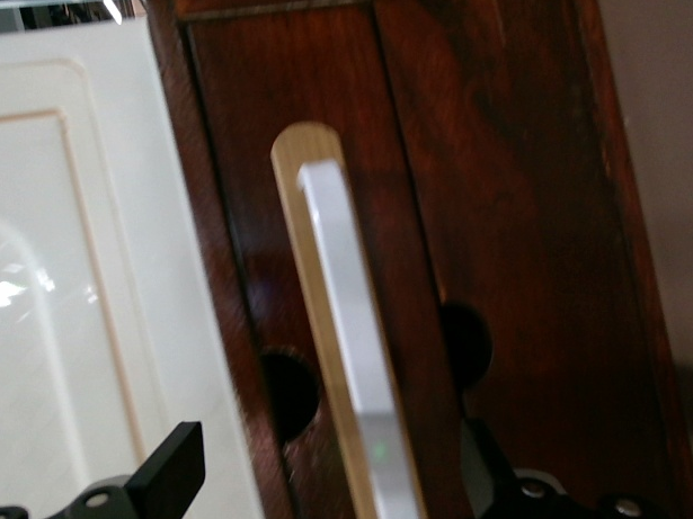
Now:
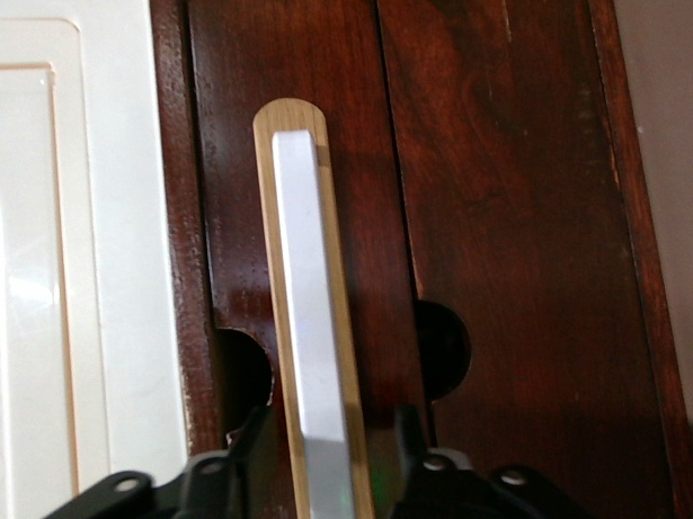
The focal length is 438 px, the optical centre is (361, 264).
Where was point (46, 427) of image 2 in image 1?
[115, 457]
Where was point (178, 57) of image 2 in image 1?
[187, 91]
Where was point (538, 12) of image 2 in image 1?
[528, 14]
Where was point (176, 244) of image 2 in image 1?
[213, 280]
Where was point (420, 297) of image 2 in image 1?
[443, 301]
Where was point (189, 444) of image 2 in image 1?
[250, 455]
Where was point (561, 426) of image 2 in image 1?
[572, 395]
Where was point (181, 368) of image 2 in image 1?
[236, 389]
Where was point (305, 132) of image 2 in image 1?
[331, 161]
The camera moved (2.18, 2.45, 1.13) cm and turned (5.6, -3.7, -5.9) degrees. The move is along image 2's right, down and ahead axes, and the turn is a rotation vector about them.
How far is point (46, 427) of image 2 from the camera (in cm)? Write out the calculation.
Match in image 1: (115, 457)
Lens distortion: small
With the camera's turn undone = (115, 457) rotated by (-5.6, 3.7, 5.9) degrees = (120, 477)
Shift in x = 120 − 46 = 74 px
Pixels from centre = 120 − 361 = -241 px
Depth = (focal length × move right − pixels from centre × move ahead) / shift = (438 × 2.18 − (-241) × 1.13) / 74 = (954.84 − (-272.33)) / 74 = 1227.17 / 74 = 16.6 cm
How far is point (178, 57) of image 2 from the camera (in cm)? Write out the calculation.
Match in image 1: (187, 91)
Lens distortion: small
With the camera's turn undone = (187, 91) rotated by (-5.6, 3.7, 5.9) degrees = (240, 127)
Shift in y = 127 − 57 = 70 px
Pixels from centre = 127 − 264 = -137 px
Depth = (focal length × move down − pixels from centre × move ahead) / shift = (438 × 2.45 − (-137) × 1.13) / 70 = (1073.1 − (-154.81)) / 70 = 1227.91 / 70 = 17.5 cm
